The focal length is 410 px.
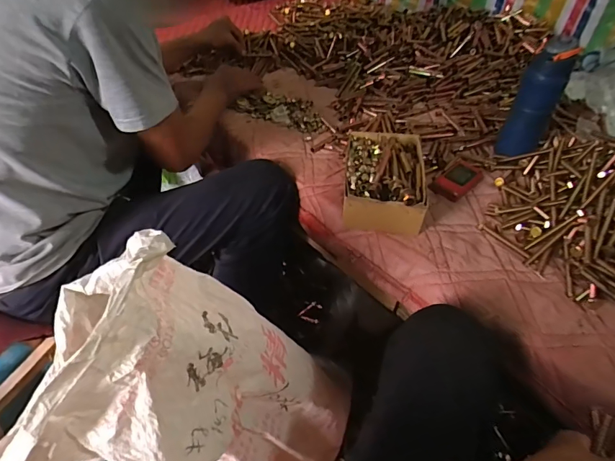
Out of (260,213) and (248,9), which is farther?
(248,9)

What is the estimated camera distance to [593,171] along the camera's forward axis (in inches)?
25.50

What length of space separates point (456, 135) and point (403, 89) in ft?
0.657

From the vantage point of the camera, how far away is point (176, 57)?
0.991 m

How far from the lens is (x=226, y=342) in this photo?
494 mm

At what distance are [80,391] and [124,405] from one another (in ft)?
0.140

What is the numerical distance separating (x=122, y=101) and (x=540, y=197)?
0.689 meters

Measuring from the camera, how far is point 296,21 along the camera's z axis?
50.54 inches

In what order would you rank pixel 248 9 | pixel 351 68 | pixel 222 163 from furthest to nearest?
pixel 248 9 → pixel 351 68 → pixel 222 163

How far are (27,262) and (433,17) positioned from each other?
1132 mm

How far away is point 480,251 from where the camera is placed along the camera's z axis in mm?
678

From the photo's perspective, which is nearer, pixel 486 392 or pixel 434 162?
pixel 486 392

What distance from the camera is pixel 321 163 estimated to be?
2.657 feet

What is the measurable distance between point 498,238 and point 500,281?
0.302 feet

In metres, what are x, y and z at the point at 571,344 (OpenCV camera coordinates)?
(0.364, 0.158, 0.571)

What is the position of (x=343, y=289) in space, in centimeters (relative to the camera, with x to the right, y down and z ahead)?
(10.4, 17.3, 120.3)

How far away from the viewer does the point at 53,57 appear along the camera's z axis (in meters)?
0.501

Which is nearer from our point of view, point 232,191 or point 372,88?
point 232,191

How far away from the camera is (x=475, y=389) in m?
0.502

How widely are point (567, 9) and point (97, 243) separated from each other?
3.909ft

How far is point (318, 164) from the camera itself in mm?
809

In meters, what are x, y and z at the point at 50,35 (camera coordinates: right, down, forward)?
(-0.304, -0.230, 0.489)

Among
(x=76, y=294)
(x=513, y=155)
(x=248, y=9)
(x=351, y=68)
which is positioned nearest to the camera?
(x=76, y=294)
